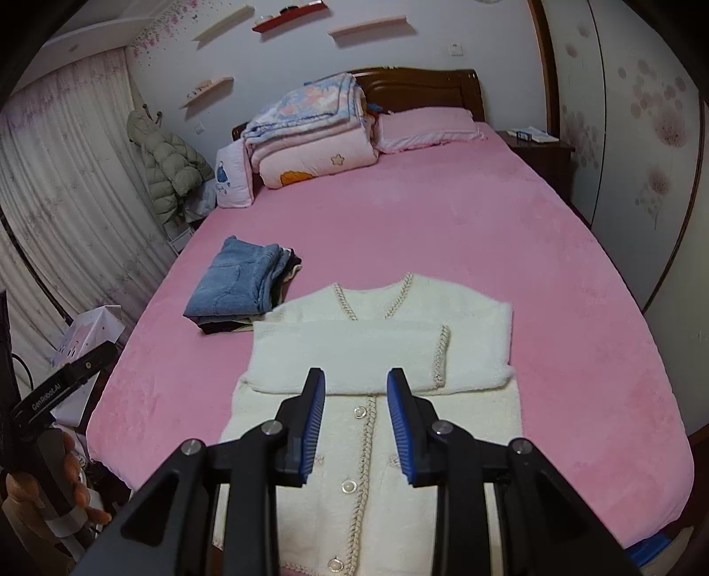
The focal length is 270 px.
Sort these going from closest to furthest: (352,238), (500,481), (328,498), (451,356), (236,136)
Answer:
(500,481) < (328,498) < (451,356) < (352,238) < (236,136)

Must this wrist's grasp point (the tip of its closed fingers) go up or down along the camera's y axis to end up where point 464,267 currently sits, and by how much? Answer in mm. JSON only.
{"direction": "up", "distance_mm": 127}

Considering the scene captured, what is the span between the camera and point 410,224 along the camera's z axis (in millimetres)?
801

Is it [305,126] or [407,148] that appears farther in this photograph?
[407,148]

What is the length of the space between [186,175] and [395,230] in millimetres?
1628

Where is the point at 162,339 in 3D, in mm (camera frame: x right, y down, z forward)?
(-671, 121, 776)

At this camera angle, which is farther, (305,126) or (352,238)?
(305,126)

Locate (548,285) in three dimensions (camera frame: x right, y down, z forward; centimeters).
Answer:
(44.2, -4.4, 50.5)

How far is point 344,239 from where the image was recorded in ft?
2.766

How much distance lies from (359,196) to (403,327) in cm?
68.6

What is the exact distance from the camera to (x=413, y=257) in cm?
69.9

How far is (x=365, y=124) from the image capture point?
1151 mm

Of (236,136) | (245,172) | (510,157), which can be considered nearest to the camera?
(510,157)

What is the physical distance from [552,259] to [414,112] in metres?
1.340

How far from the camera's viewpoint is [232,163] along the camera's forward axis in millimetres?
1220

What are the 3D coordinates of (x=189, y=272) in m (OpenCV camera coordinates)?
(-0.725, -0.144, 1.033)

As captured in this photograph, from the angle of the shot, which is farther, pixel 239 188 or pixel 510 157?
pixel 239 188

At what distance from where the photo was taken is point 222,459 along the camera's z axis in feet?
0.214

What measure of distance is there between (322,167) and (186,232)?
1.374 m

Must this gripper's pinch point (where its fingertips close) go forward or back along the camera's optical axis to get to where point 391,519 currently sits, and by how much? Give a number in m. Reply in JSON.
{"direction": "forward", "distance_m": 0.168}

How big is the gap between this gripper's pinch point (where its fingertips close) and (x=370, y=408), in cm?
34.5

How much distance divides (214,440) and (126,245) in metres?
1.883

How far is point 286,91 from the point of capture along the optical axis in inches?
57.20

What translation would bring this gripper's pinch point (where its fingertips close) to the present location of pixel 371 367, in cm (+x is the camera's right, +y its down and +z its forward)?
(3.1, 8.1, 37.1)

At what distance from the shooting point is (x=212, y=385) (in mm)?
581

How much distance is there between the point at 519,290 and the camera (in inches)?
20.62

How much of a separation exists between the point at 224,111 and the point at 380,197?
1.693m
